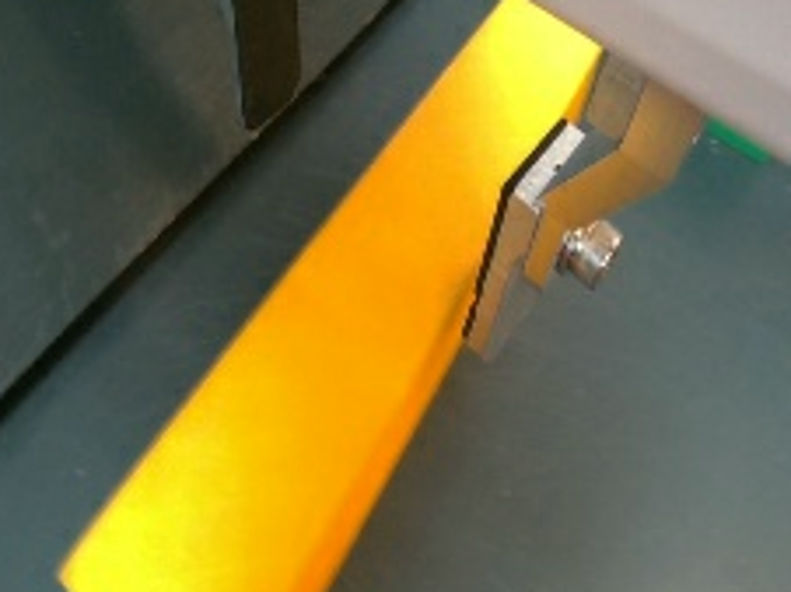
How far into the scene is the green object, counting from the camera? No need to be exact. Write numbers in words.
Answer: Nine inches
